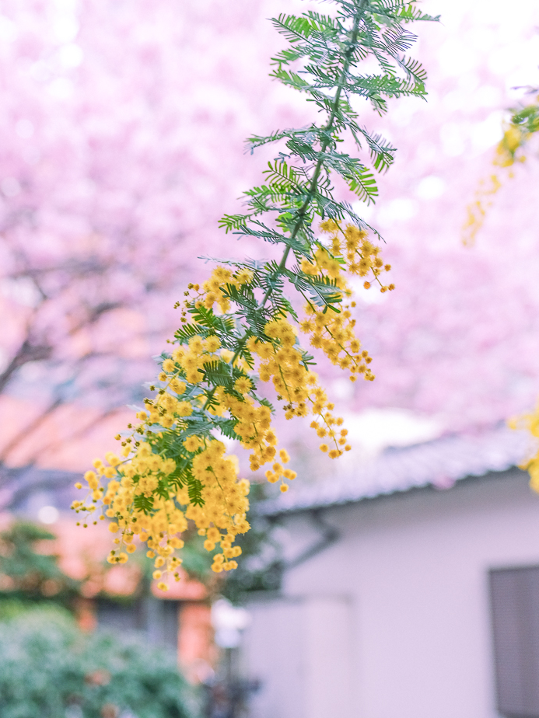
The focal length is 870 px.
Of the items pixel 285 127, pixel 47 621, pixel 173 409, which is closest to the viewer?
pixel 173 409

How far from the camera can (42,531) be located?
10971 mm

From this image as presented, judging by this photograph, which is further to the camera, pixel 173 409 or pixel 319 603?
pixel 319 603

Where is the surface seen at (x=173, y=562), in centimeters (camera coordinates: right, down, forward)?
(-19, 40, 171)

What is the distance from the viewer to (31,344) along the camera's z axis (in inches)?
308

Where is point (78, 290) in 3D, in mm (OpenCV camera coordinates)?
(-1762, -633, 7950)

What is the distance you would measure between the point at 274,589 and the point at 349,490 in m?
2.14

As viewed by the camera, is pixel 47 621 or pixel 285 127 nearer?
pixel 285 127

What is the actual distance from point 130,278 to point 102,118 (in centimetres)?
140

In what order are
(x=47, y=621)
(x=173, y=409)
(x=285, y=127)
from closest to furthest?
1. (x=173, y=409)
2. (x=285, y=127)
3. (x=47, y=621)

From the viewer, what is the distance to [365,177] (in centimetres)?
172

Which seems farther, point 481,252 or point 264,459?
point 481,252

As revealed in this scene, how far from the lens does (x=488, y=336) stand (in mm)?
8379

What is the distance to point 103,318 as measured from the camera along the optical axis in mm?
8107

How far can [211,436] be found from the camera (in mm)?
1607

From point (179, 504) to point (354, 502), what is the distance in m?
7.12

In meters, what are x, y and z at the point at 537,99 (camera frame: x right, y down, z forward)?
(0.73, -0.71, 2.39)

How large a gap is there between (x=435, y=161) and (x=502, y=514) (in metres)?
3.17

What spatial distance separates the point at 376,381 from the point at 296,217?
6703 millimetres

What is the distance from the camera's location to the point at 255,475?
1095 cm

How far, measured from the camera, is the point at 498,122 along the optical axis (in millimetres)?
2716

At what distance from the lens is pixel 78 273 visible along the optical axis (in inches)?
298

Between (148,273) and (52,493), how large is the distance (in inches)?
257
